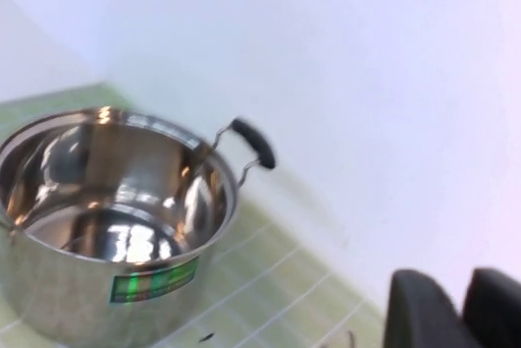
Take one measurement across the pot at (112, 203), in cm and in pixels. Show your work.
True size ~ 24.0 cm
Edges: (89, 109), (143, 345)
Size in pixels = sqrt((143 - 89)**2 + (345 - 109)**2) = 242 px
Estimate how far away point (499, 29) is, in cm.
48.2
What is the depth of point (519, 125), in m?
0.492
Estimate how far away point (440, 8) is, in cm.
51.3
